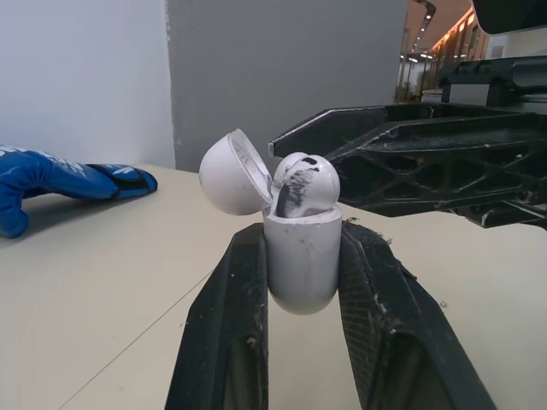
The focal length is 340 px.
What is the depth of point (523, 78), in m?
0.097
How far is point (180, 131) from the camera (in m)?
0.863
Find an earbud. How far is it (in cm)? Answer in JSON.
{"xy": [310, 185], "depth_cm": 7.8}
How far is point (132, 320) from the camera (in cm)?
28.1
